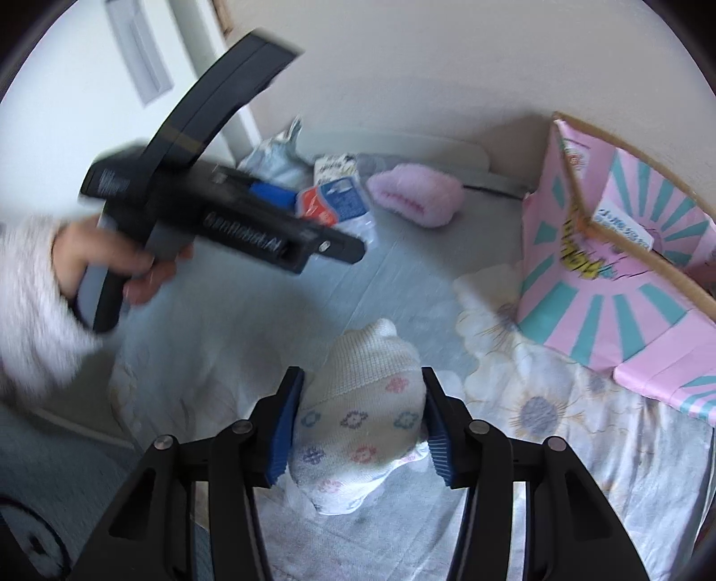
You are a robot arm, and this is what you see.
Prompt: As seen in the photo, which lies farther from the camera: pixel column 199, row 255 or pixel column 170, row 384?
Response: pixel column 199, row 255

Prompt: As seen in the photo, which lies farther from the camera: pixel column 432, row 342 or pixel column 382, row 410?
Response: pixel column 432, row 342

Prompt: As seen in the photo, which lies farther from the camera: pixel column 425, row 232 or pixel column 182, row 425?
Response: pixel column 425, row 232

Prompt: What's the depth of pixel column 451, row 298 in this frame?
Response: ~7.4 in

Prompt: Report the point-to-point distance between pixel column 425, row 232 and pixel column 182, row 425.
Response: ~9.7 in

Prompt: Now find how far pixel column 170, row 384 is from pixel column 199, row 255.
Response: ~5.4 in

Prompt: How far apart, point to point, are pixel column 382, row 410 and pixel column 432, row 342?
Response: ~3.8 in

